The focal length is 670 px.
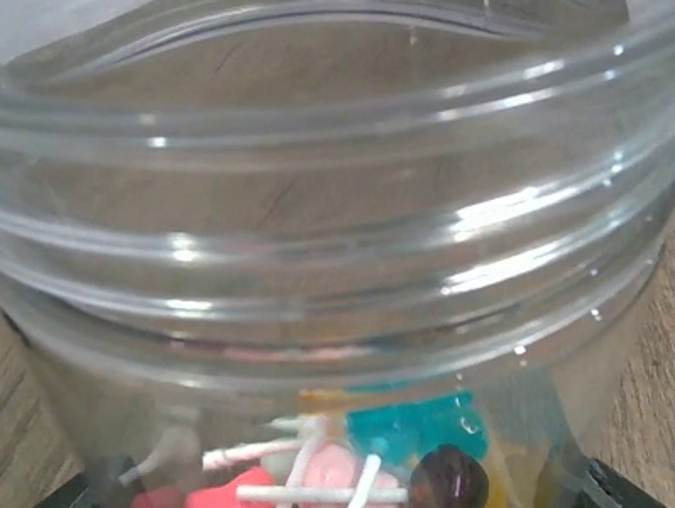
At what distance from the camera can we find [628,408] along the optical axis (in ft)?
0.53

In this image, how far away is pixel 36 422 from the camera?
0.17m

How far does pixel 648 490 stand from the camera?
0.14 metres

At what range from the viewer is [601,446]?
155 mm

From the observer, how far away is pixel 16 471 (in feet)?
0.52

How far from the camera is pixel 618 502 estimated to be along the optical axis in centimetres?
7.3
